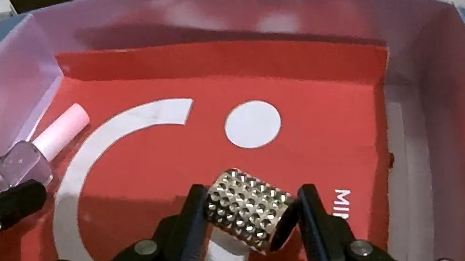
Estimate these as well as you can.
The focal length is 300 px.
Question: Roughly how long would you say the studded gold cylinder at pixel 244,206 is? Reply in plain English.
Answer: About 36 mm.

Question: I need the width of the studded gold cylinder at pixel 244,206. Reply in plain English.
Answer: It measures about 24 mm.

